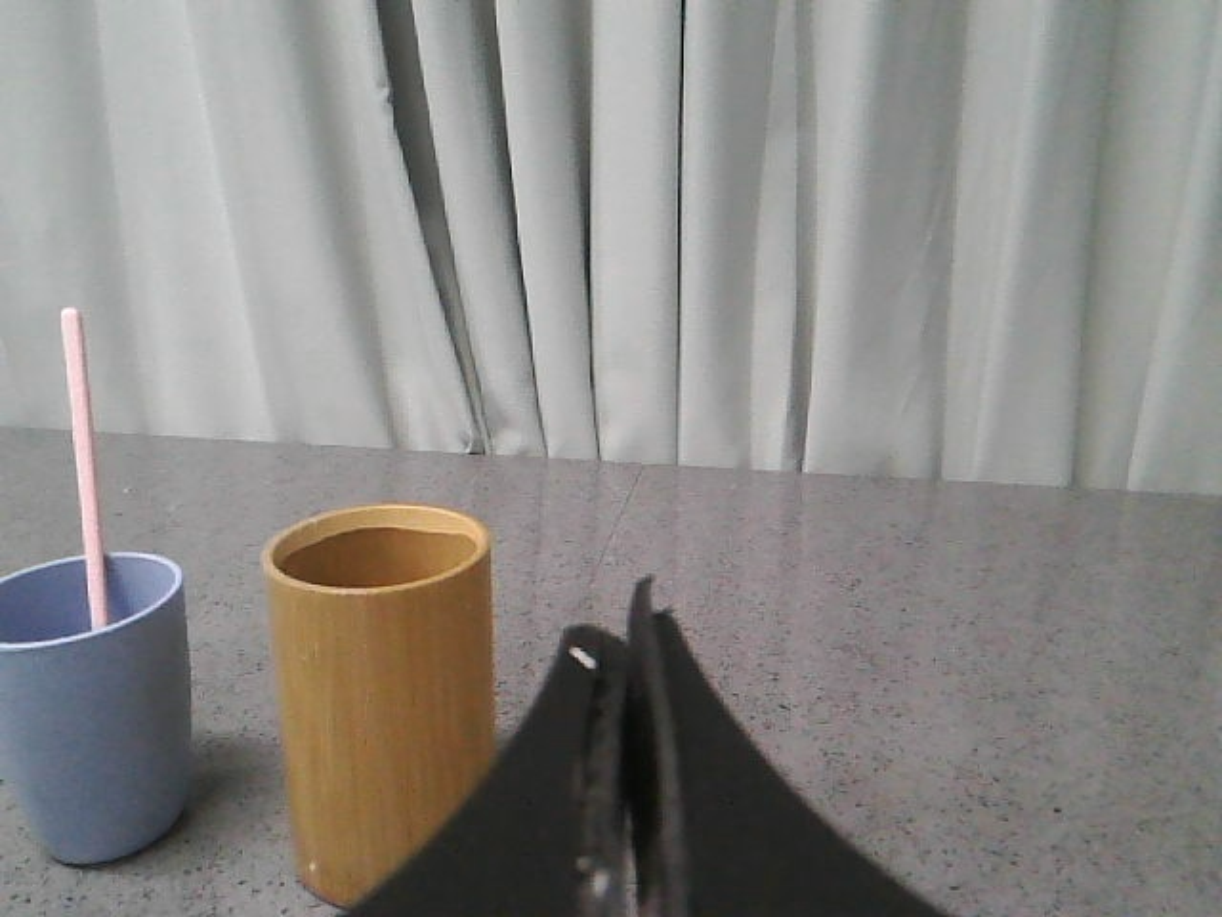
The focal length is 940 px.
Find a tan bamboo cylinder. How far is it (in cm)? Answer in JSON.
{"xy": [379, 591], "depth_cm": 31.2}
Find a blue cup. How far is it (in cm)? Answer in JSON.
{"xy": [96, 702], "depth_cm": 34.5}
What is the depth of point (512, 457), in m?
0.850
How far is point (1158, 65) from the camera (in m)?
0.691
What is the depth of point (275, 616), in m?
0.328
